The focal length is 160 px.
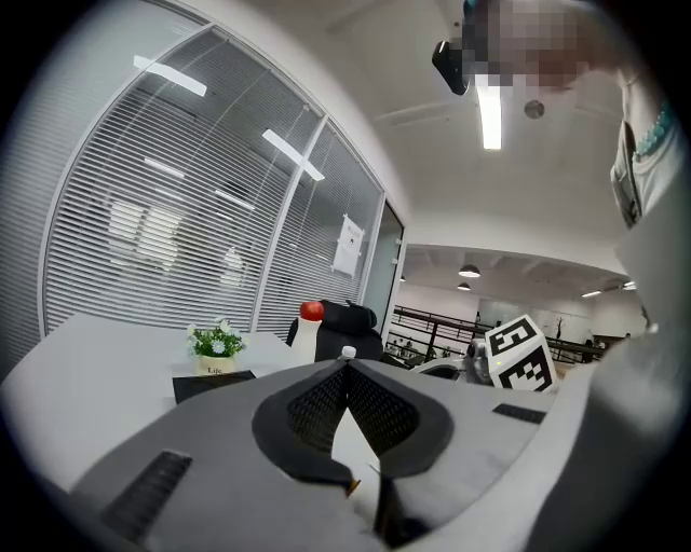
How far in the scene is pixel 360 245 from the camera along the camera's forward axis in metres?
1.633

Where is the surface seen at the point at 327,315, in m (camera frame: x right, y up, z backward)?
(-0.119, -0.233, -0.954)

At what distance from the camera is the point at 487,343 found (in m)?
0.154

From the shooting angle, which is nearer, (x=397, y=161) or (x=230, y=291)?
(x=230, y=291)

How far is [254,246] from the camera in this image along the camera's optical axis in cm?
82.4

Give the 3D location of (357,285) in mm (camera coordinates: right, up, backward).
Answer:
(110, -93, -1732)

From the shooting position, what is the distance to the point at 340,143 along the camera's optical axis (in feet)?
4.044

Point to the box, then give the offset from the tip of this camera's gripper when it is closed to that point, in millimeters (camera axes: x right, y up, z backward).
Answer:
[212, 383], offset (-319, -192, -158)

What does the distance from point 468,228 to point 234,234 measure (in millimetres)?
2949

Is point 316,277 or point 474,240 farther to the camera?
point 474,240

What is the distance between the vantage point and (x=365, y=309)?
913mm

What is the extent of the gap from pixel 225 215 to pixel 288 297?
62.5 cm

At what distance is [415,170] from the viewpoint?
2764mm

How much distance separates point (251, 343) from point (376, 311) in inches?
75.58

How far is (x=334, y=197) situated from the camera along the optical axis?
1.277 m

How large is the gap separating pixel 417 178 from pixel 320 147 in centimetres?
271.0

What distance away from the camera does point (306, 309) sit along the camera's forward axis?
51.8 cm

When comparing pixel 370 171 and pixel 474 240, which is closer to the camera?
pixel 370 171
